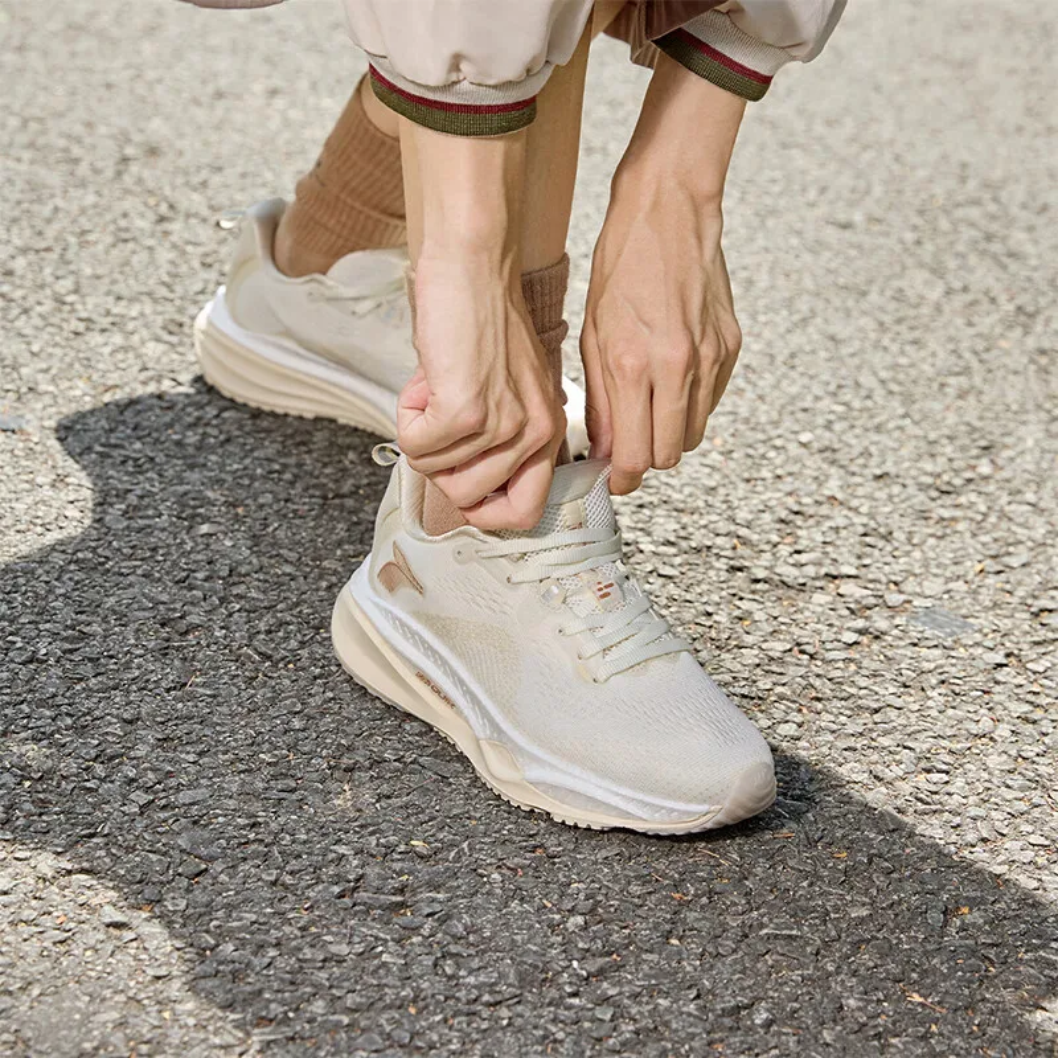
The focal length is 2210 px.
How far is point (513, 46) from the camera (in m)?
0.954
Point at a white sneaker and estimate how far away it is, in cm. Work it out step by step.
Position in the image: (550, 664)
Edges: (376, 541), (757, 811)
Size in pixels = sqrt((757 - 376)^2 + (811 - 541)^2) = 467 px
True size ≈ 22.9 cm
Depth = focal length * true size / size in pixels = 2210 * 22.9 / 467 = 108.4 cm
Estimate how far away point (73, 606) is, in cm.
118.9
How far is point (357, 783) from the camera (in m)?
1.085
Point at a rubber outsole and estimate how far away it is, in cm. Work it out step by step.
Position in the image: (497, 758)
Edges: (335, 651), (747, 817)
Size in pixels = sqrt((747 - 335)^2 + (817 - 651)^2) = 444 px
True size ≈ 22.5 cm
Depth = focal length * true size / size in pixels = 2210 * 22.5 / 444 = 112.0 cm
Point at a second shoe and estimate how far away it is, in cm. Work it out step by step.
Position in the image: (319, 336)
Edges: (213, 299), (586, 431)
Size in pixels = sqrt((586 - 213)^2 + (431 - 299)^2) = 396 px
True size ≈ 24.7 cm
Depth = focal length * true size / size in pixels = 2210 * 24.7 / 396 = 137.8 cm
